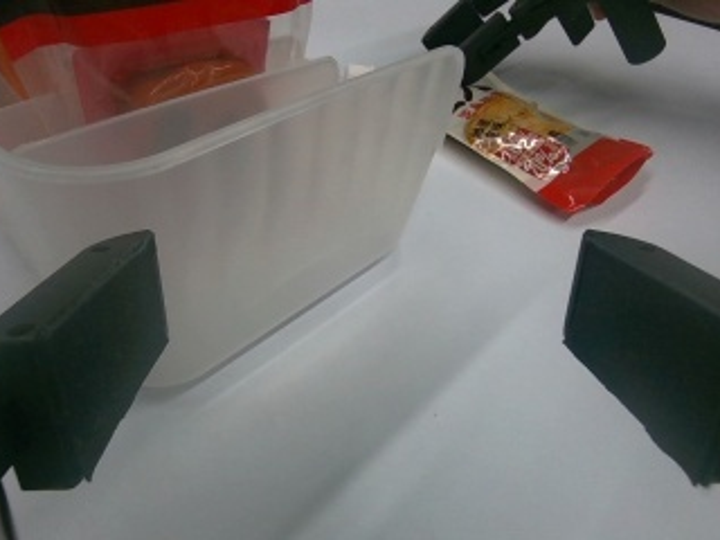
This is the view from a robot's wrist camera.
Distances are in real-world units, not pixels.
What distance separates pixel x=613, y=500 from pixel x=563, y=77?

About 32.9 cm

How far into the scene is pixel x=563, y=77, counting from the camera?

About 38.4 cm

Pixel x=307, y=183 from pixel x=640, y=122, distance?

About 30.8 cm

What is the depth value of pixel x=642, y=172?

About 29.3 cm

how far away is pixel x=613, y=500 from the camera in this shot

About 15.1 cm

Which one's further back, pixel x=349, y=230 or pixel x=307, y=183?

Pixel x=349, y=230

